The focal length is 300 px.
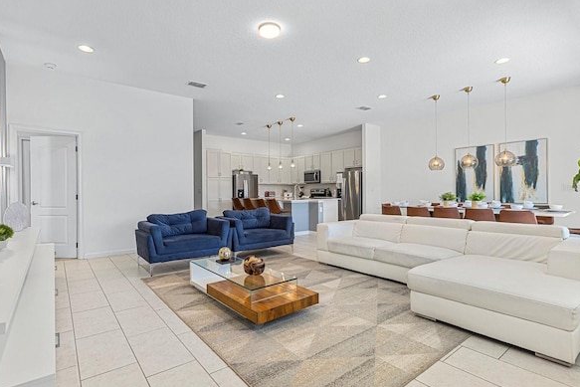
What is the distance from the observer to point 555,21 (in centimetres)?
333

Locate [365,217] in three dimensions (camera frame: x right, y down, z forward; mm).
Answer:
(1192, 374, 4839)

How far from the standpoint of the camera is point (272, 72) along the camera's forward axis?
15.1 feet

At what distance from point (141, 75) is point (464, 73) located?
5018mm

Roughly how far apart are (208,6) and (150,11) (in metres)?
0.61

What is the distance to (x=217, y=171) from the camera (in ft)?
30.8

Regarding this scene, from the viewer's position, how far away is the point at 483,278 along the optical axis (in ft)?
8.08

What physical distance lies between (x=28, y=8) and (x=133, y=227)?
11.2ft

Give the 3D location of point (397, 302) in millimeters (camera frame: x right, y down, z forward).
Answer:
(1088, 1110, 3133)

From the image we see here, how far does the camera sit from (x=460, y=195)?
276 inches

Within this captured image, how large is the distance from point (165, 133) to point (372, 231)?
4091mm

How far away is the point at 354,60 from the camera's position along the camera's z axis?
423 centimetres

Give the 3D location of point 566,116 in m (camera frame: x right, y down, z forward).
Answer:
(5.01, -1.40, 5.63)

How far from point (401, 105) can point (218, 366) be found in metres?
6.18

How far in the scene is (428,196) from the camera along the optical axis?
7570 millimetres

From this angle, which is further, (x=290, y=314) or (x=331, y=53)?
(x=331, y=53)

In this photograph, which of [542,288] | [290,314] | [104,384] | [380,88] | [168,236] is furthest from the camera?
[380,88]

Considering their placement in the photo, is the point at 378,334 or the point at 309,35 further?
the point at 309,35

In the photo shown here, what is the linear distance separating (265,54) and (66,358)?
3.77m

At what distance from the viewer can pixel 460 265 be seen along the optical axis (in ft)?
9.33

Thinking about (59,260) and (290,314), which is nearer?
(290,314)

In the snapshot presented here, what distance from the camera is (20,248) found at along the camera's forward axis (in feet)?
7.33

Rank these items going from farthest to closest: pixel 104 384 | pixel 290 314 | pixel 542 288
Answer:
pixel 290 314 > pixel 542 288 > pixel 104 384
